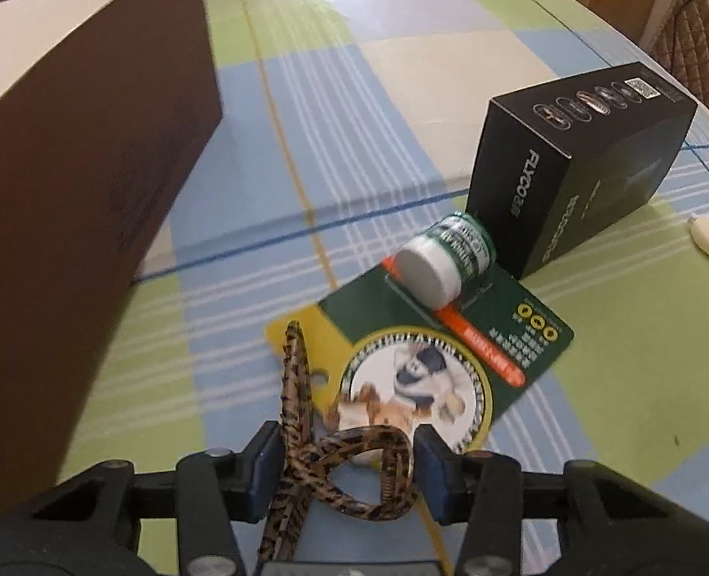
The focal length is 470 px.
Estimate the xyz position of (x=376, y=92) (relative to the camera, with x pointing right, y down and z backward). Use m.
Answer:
(0.015, -0.130, -0.295)

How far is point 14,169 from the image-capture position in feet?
0.391

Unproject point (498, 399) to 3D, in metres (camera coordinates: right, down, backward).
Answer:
(0.058, 0.044, -0.182)

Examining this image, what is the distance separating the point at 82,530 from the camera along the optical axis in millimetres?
60

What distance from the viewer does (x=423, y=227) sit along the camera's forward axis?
0.233 m

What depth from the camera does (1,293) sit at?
0.402ft

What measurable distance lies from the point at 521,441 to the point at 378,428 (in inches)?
2.53

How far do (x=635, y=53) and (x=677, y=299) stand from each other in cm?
30.6

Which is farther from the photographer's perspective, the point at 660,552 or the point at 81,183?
the point at 81,183

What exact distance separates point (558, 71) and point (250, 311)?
306 mm

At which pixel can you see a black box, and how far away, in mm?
(581, 168), 163 mm

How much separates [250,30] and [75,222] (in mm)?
273

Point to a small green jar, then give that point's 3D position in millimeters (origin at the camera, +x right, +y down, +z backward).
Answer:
[449, 257], at (38, -13, -188)

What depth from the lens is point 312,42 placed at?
1.102 ft

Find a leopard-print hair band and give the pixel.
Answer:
(295,376)

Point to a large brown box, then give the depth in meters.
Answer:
(12,200), 0.121 meters

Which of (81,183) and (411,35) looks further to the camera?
(411,35)

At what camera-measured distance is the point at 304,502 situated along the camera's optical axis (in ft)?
0.469

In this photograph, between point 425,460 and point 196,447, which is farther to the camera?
point 196,447

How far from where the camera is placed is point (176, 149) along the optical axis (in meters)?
0.231

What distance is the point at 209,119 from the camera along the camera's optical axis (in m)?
0.262
